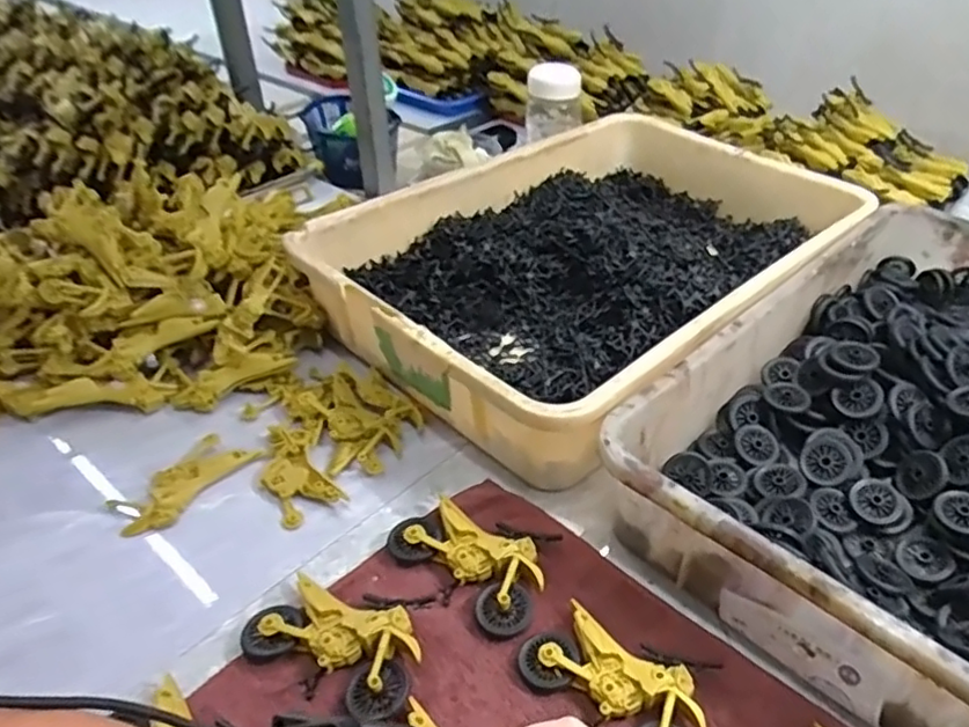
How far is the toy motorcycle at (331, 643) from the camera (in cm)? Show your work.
Endpoints: (267, 609), (420, 662)
True span ~ 10.0 cm
Apparent span = sqrt((420 - 267)**2 + (662 - 609)**2) = 162 px
Focal length ~ 690 px
Distance from the camera = focal length * true span / apparent span = 690 * 10.0 / 162 = 42.6 cm
